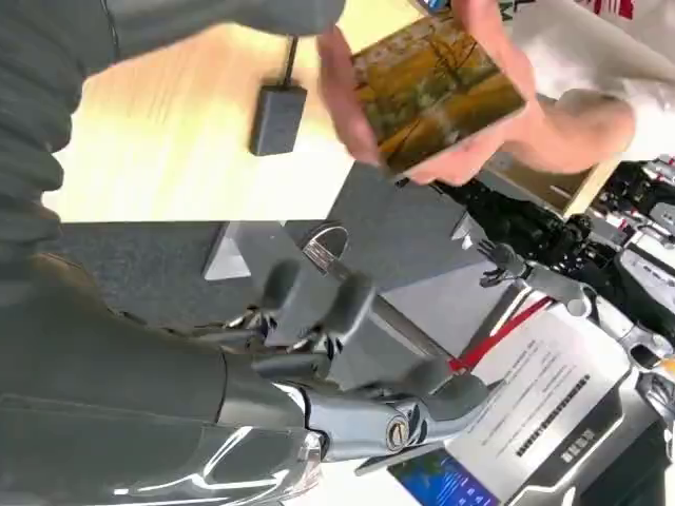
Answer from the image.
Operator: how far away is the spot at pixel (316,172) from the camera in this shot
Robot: 0.593 m
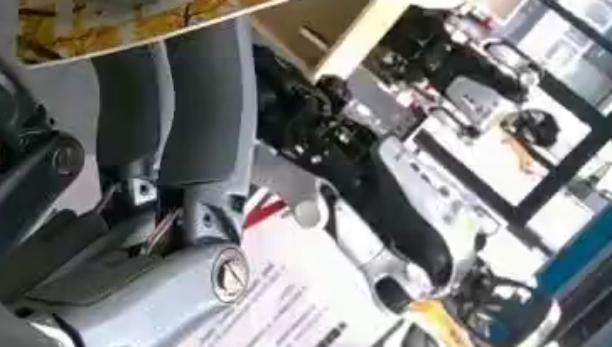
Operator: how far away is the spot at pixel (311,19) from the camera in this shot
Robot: 2.556 m
